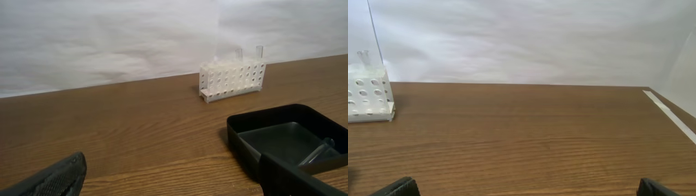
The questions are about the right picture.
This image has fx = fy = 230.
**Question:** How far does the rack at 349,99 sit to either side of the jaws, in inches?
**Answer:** My estimate is 12.5in to the left.

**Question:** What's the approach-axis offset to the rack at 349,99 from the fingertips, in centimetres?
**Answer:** Looks like 28.5cm.

